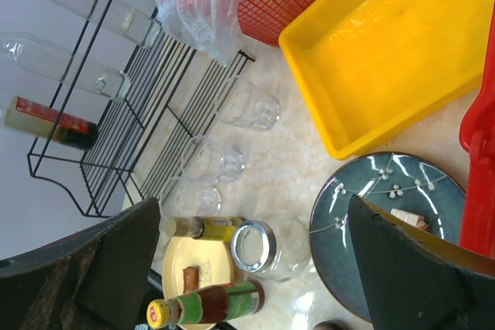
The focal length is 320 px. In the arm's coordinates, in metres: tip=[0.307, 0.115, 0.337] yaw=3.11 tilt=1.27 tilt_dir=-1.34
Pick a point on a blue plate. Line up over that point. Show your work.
Blue plate: at (393, 180)
Going straight down, the gripper lands at: (425, 237)
Error right in the image ~ -0.026 m
Error up in the image ~ 0.073 m
Image right, in the arm's axes = (cos(yaw), sin(yaw)) = (cos(3.11), sin(3.11)) = (-1.000, 0.032)
Image up, in the arm's axes = (-sin(yaw), cos(yaw)) = (-0.032, -1.000)
Move = error right * image right + error up * image up = -0.026 * (-1.000, 0.032) + 0.073 * (-0.032, -1.000) = (0.024, -0.074) m
New position = tip + move = (0.307, 0.115) + (0.024, -0.074) = (0.331, 0.041) m
Distance to move = sqrt(0.024**2 + (-0.074)**2) = 0.078 m
Lined up before moving (within 0.02 m)? 0.078 >= 0.02, so no
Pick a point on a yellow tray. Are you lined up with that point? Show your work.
Yellow tray: at (388, 47)
Going straight down, the gripper lands at: (425, 237)
Error right in the image ~ -0.011 m
Error up in the image ~ 0.271 m
Image right, in the arm's axes = (cos(yaw), sin(yaw)) = (cos(3.11), sin(3.11)) = (-1.000, 0.032)
Image up, in the arm's axes = (-sin(yaw), cos(yaw)) = (-0.032, -1.000)
Move = error right * image right + error up * image up = -0.011 * (-1.000, 0.032) + 0.271 * (-0.032, -1.000) = (0.002, -0.271) m
New position = tip + move = (0.307, 0.115) + (0.002, -0.271) = (0.309, -0.156) m
Distance to move = sqrt(0.002**2 + (-0.271)**2) = 0.271 m
Lined up (within 0.02 m)? 0.271 >= 0.02, so no
